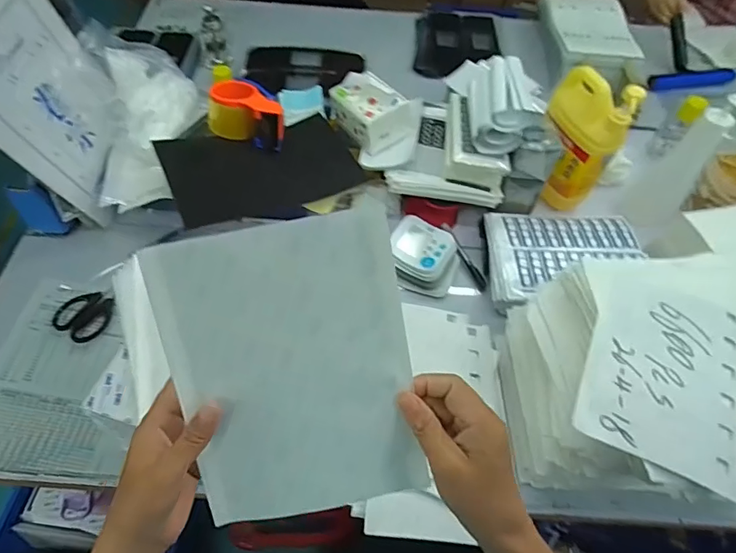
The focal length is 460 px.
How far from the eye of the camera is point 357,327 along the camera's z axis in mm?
337

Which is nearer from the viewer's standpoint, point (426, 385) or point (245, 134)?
point (426, 385)

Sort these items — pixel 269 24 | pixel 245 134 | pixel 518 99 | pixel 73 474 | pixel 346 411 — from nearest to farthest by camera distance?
pixel 346 411, pixel 73 474, pixel 518 99, pixel 245 134, pixel 269 24

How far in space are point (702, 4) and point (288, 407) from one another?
176.8 cm

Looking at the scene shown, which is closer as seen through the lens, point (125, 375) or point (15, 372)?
point (125, 375)

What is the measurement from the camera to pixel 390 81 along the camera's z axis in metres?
1.095

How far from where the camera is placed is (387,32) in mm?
1156

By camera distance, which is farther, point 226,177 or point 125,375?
point 226,177

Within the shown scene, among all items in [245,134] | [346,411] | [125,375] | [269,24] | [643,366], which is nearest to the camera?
[346,411]

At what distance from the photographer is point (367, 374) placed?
34.7 cm

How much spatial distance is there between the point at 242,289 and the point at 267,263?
0.026 meters

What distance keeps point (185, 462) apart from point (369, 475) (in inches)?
5.51

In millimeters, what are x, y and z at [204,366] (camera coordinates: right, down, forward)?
(-119, 65, 329)

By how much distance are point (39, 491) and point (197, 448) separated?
0.971 metres

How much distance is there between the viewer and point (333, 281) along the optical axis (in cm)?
32.6

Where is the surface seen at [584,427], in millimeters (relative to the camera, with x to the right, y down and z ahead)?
(228, 160, 496)

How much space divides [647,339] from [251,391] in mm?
455

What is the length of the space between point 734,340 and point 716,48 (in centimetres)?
106.4

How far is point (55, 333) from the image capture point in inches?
26.06

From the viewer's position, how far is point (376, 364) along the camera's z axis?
34.6cm

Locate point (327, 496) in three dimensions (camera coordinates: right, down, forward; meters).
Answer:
(-0.033, 0.176, 0.363)

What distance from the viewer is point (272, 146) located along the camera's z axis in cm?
77.9

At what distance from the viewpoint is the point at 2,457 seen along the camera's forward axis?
1.872 ft
